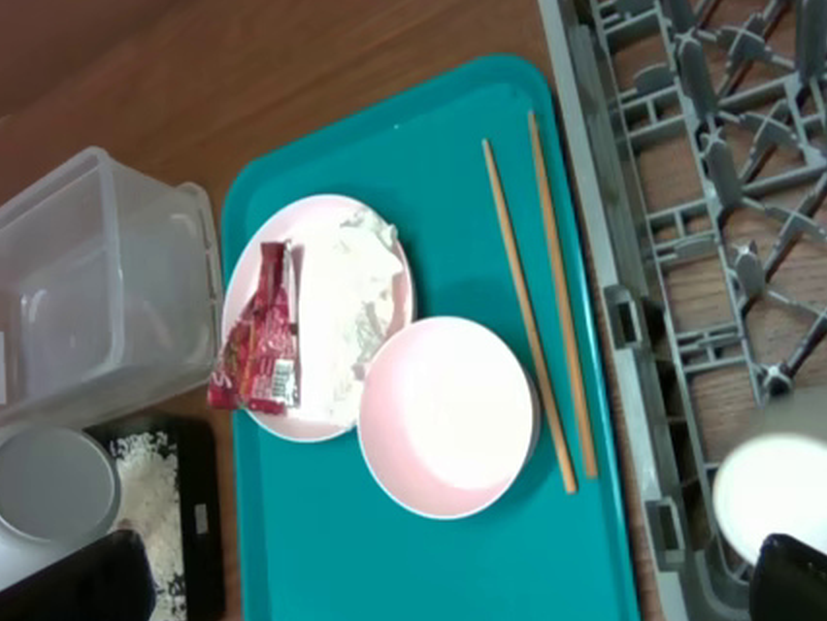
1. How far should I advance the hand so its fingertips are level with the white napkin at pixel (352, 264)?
37.0 cm.
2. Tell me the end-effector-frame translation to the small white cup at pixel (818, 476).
13.2 cm to the right / 6.8 cm down / 11.3 cm forward.
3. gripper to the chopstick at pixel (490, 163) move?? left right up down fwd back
2.5 cm to the right / 0.1 cm up / 36.5 cm forward.
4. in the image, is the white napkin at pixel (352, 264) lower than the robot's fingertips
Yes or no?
No.
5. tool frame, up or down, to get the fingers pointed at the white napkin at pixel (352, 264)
Down.
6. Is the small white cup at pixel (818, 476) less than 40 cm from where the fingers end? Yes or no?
Yes.
